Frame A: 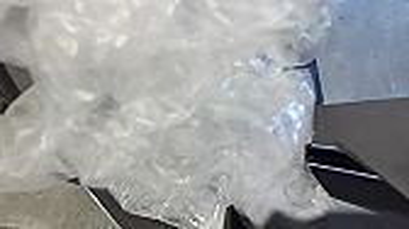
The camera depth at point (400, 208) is 16.0 cm.
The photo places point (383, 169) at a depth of 15.5 cm.
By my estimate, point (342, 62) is 110.5 cm from the camera.
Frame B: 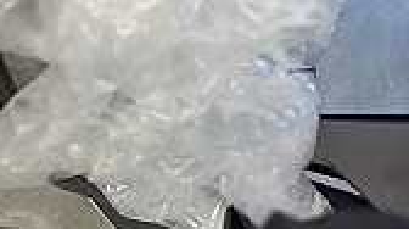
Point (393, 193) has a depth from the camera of 21.5 cm.
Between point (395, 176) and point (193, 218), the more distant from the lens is point (395, 176).
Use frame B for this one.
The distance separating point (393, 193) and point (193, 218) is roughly 20.0 cm.
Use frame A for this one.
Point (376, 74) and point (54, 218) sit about 150.0 cm from each other.
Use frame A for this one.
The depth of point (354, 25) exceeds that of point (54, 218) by 50.3 cm.
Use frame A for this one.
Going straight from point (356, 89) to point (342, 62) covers 15.5 cm.
